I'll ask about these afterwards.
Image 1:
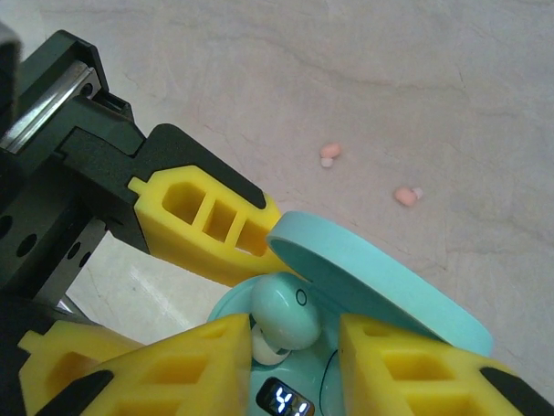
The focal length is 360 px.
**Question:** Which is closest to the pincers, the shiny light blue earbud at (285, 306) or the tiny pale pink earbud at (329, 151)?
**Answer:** The shiny light blue earbud

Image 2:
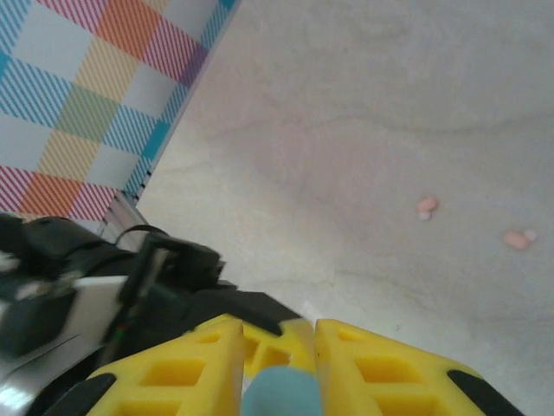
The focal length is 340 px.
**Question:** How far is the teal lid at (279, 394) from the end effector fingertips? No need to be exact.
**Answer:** Around 3 centimetres

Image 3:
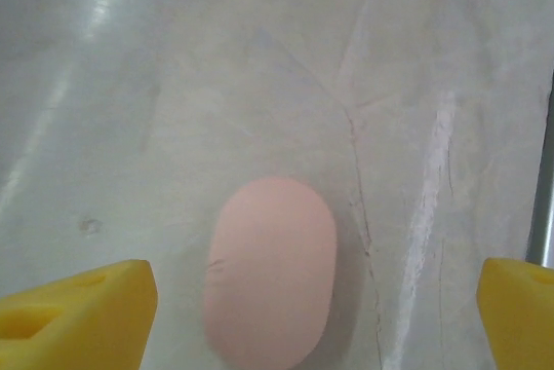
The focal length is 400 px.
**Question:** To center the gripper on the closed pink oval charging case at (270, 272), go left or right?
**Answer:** Left

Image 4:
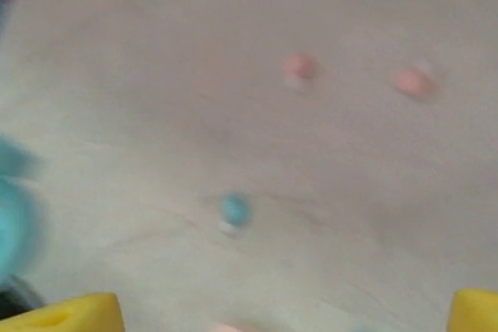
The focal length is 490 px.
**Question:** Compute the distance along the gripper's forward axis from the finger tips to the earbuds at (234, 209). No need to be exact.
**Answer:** Around 23 centimetres

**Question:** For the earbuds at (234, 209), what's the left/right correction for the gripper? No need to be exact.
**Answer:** Left by 3 centimetres

